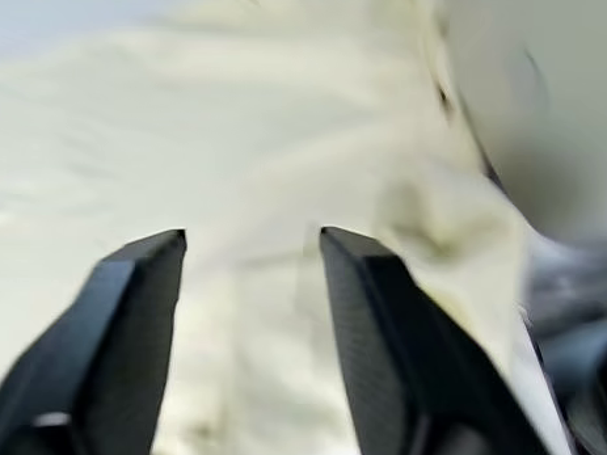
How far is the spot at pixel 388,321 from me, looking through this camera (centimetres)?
Somewhere near 6.2 centimetres.
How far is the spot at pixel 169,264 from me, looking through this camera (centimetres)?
Somewhere near 8.4 centimetres.
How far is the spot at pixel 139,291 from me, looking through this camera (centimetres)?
Somewhere near 6.8 centimetres.
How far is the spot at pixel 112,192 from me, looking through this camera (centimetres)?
Somewhere near 28.7 centimetres.
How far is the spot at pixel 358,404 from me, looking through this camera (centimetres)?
Somewhere near 7.5 centimetres.
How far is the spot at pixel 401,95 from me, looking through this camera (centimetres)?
Somewhere near 26.8 centimetres.
